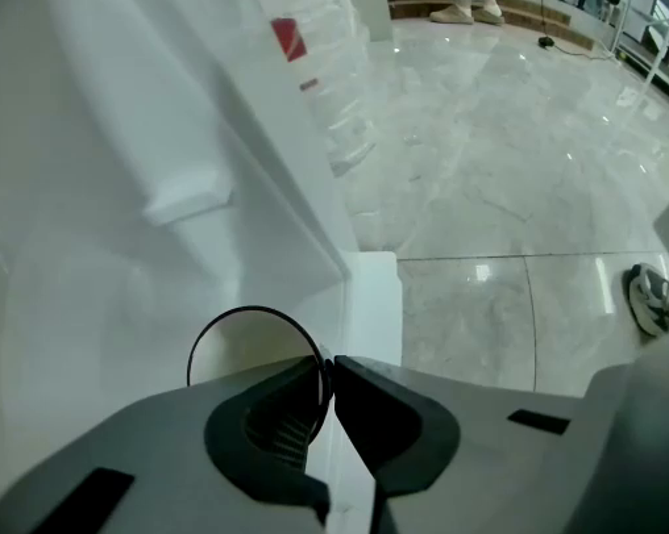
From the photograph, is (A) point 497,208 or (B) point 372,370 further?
(A) point 497,208

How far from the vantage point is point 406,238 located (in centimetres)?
27.2

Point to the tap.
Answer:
[186, 201]

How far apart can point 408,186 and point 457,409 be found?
314mm

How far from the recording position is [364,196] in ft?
1.027

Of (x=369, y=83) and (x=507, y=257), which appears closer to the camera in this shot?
(x=507, y=257)

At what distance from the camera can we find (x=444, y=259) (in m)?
0.249

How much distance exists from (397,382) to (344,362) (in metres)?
0.030

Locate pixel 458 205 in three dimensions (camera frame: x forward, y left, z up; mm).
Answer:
(267, -188, 91)

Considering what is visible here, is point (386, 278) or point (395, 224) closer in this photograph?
point (386, 278)

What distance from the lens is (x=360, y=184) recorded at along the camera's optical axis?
12.72 inches

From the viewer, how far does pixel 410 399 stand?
63 millimetres

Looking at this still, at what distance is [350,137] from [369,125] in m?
0.061

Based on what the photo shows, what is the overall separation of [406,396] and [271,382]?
5.3 cm

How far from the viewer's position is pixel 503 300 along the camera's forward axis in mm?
212

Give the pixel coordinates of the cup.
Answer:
(248, 351)

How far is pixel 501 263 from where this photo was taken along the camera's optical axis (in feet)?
0.742

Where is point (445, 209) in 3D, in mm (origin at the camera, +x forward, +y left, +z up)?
(270, -167, 84)

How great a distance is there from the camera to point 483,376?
0.191 metres
